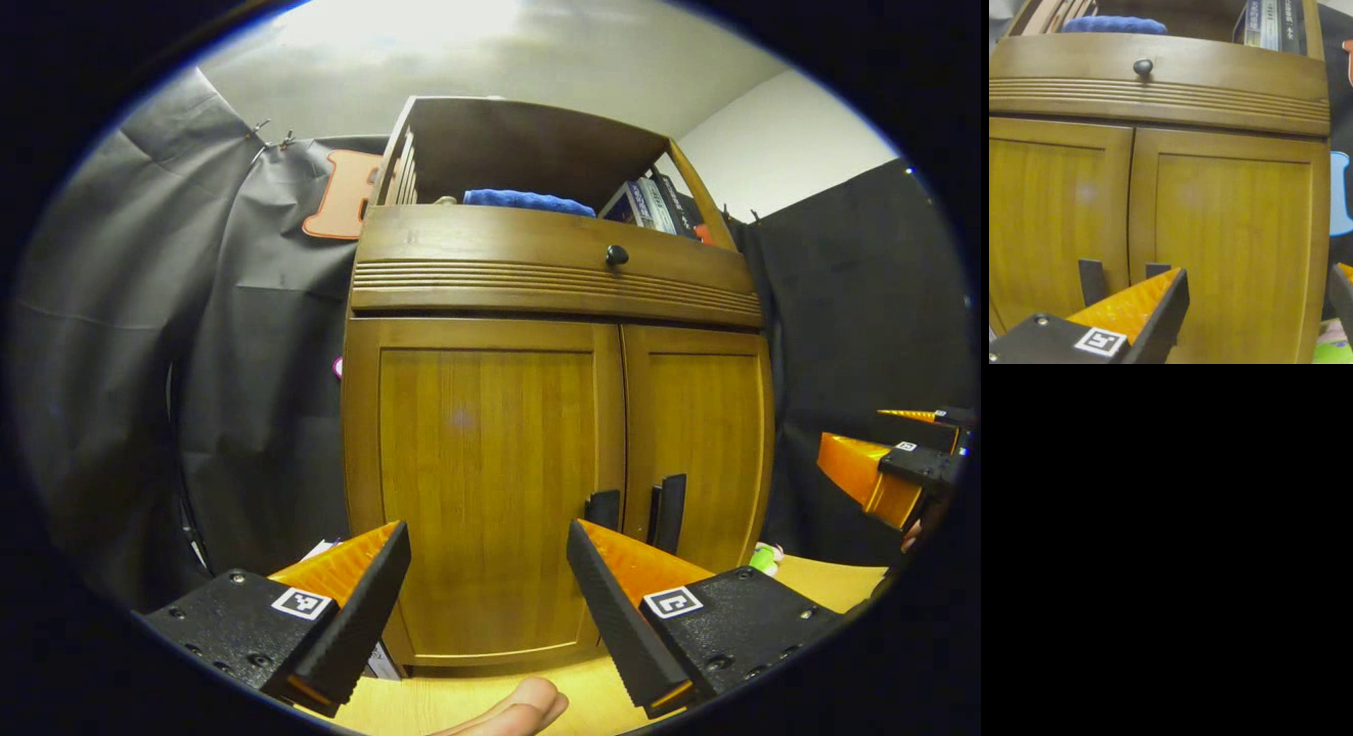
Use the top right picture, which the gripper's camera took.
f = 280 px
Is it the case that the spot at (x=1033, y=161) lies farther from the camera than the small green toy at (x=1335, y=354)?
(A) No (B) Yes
(A)
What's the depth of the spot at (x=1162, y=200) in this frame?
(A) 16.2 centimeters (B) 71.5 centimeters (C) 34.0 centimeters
(C)
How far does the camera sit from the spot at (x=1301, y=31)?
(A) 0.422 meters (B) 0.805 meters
(A)
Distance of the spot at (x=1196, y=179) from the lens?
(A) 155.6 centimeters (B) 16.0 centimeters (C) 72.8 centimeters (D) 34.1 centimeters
(D)
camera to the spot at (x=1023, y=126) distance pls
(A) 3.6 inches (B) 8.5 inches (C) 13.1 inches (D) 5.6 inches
(C)
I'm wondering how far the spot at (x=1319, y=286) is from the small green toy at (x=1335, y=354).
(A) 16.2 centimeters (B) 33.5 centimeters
(B)
